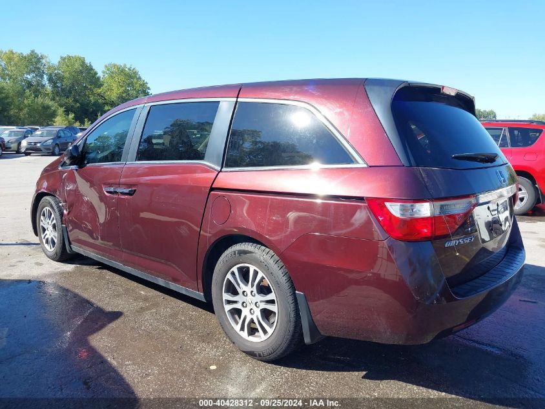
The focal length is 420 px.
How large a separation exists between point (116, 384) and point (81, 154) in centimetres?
273

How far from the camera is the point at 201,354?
296 cm

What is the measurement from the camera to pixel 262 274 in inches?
109

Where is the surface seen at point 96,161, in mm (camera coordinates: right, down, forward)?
(-1782, -432, 4287)

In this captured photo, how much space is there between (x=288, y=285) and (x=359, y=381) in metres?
0.75

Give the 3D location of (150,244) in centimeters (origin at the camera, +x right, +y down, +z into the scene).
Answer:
(-101, 33, 353)

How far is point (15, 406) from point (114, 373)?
547 millimetres

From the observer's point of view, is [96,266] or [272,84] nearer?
[272,84]

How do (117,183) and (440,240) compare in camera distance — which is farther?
(117,183)

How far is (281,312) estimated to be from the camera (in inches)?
105

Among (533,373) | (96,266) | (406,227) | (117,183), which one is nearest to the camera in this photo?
(406,227)

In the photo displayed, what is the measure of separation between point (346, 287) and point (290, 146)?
948 millimetres

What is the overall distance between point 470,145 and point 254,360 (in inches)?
80.6

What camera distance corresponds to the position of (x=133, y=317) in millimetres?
3524

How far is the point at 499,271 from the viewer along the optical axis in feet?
8.90

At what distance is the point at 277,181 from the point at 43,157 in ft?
80.6

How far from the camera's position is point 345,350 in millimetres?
3033

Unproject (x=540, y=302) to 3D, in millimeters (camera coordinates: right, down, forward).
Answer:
(2467, 896, 3889)

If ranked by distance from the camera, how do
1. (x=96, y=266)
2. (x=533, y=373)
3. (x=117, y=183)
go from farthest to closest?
(x=96, y=266)
(x=117, y=183)
(x=533, y=373)

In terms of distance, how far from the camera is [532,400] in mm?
2429

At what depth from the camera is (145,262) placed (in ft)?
11.9

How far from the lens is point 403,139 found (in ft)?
7.78
